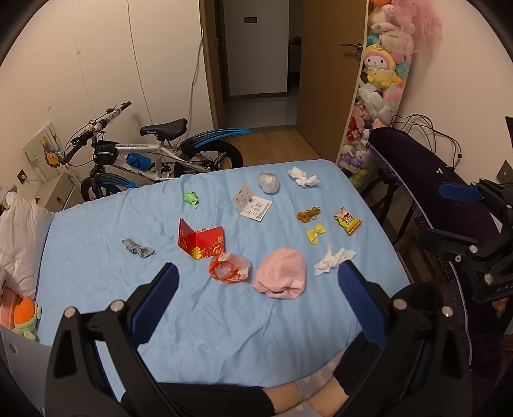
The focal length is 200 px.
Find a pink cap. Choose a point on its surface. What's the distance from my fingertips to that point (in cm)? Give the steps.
Where the fingertips would meet: at (257, 260), depth ~ 13.1 cm
Pink cap: at (281, 272), depth ~ 41.9 cm
Forward = object depth - fingertip depth = 41.9 - 13.1 = 28.8 cm
Right of the fingertips ~ 5.1 cm
Down from the fingertips ~ 10.6 cm
Total distance = sqrt(forward**2 + right**2 + down**2) = sqrt(28.8**2 + 5.1**2 + 10.6**2) = 31.1 cm
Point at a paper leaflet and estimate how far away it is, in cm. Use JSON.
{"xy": [251, 206], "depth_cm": 61.4}
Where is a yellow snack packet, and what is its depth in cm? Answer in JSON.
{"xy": [347, 220], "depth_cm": 53.9}
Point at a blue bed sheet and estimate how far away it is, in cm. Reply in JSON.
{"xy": [208, 320], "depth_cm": 39.2}
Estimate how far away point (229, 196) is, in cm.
64.5
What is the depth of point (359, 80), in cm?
71.3
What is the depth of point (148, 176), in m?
1.02
